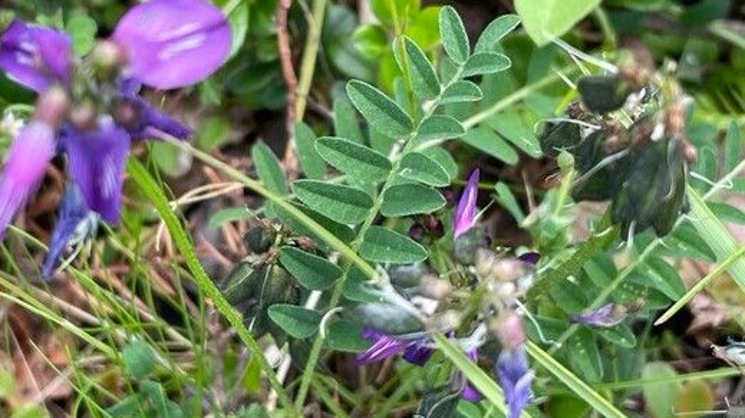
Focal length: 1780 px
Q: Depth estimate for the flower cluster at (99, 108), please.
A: 0.182 m from the camera.
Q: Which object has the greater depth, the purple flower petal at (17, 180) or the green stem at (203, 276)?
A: The green stem is the more distant one.
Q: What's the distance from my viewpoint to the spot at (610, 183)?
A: It's about 0.203 m away.
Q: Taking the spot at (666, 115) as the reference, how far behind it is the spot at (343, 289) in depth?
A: It's 0.045 m farther away.
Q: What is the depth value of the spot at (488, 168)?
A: I'd say 0.295 m.
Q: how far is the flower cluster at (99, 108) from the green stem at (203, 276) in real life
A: It's about 0.033 m.
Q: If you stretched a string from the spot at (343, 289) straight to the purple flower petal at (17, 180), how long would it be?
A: That's roughly 0.067 m.
